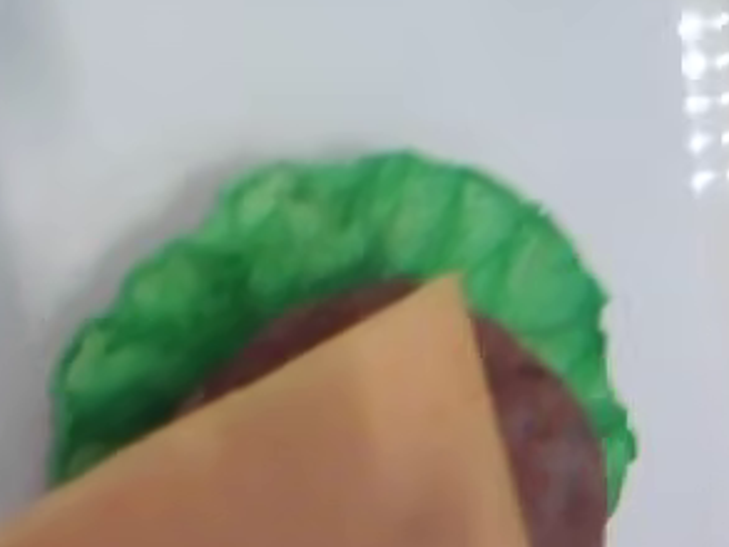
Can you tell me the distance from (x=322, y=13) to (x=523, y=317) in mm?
65

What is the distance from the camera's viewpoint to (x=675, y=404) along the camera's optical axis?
0.907 feet

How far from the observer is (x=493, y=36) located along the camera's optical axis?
24.3cm

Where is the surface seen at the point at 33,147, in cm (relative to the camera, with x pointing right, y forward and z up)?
(-5.4, 19.7, 2.1)

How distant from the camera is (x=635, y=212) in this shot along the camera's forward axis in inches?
10.46

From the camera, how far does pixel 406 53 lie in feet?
0.765

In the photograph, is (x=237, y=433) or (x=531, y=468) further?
(x=531, y=468)

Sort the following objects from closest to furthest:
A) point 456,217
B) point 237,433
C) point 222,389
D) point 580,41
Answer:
point 237,433, point 222,389, point 456,217, point 580,41

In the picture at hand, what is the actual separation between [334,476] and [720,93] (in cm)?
15.3

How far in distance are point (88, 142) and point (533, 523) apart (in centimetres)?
9.5

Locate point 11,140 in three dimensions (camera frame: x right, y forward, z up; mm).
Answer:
(-57, 195, 22)

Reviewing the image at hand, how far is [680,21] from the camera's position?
0.876 feet

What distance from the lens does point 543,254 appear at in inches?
8.71

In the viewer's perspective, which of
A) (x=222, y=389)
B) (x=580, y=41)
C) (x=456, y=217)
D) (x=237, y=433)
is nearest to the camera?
(x=237, y=433)

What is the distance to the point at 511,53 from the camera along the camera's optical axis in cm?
24.6

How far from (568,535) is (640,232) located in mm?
91

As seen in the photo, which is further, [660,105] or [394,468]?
[660,105]

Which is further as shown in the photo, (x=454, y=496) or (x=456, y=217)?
(x=456, y=217)

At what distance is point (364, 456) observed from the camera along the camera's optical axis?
164 mm

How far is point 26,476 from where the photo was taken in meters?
0.201

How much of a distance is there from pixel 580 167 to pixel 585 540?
88mm

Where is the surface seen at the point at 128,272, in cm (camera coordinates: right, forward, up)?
(-4.1, 20.7, 0.0)

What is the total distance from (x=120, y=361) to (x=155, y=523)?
0.043 metres
